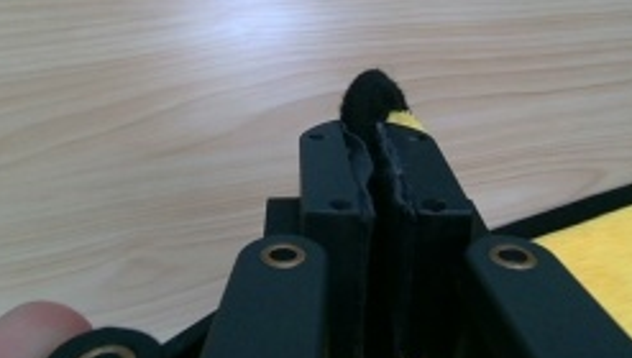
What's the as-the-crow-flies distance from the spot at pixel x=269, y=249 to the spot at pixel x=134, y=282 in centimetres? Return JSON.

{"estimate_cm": 13.1}

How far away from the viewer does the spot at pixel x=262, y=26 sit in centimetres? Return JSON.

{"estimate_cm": 27.3}

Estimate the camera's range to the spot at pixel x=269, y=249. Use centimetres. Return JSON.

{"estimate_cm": 7.5}

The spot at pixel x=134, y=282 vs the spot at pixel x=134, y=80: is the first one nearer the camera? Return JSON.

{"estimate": true}

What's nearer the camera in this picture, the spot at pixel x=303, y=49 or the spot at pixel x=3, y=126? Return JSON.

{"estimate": "spot at pixel x=3, y=126"}

